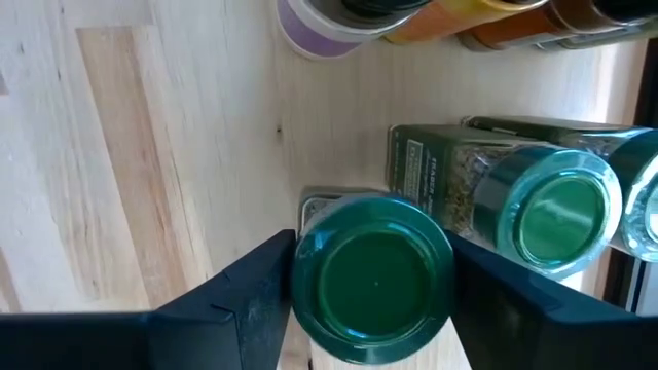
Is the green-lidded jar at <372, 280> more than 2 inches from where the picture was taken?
yes

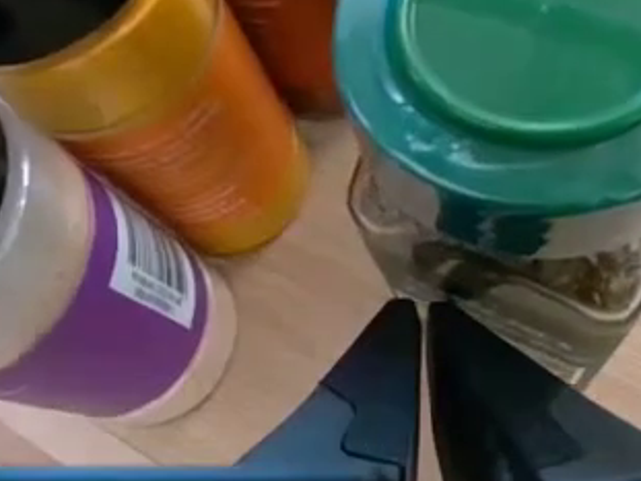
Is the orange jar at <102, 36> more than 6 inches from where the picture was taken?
no

